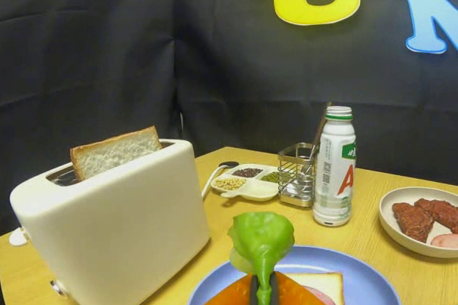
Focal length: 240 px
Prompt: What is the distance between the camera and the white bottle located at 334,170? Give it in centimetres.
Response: 33.4 centimetres

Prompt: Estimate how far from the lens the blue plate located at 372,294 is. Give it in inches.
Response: 8.3 inches

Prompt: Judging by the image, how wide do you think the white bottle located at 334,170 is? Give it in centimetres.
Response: 5.8 centimetres

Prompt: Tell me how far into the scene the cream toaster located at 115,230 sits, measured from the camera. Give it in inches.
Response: 7.2 inches

